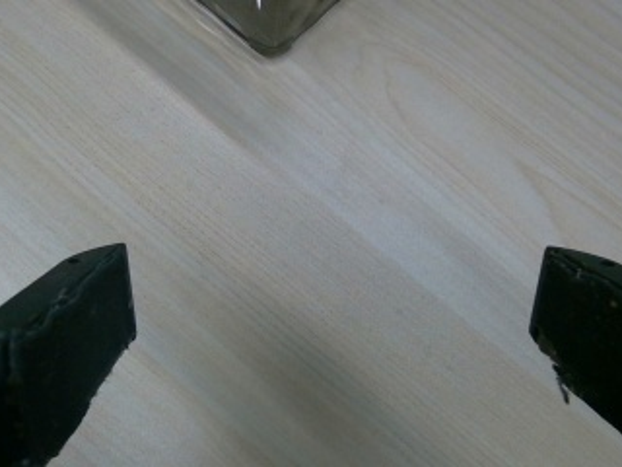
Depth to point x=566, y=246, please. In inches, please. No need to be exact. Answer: Somewhere near 7 in.
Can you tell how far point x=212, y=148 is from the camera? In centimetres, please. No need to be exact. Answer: About 16 cm.
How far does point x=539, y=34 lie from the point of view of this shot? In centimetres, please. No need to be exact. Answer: That's 20 cm.
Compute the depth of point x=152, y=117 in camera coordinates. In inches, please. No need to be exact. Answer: Somewhere near 6 in.
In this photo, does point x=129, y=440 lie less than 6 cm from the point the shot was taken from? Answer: no
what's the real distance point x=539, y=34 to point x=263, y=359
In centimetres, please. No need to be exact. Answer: They're about 19 cm apart.
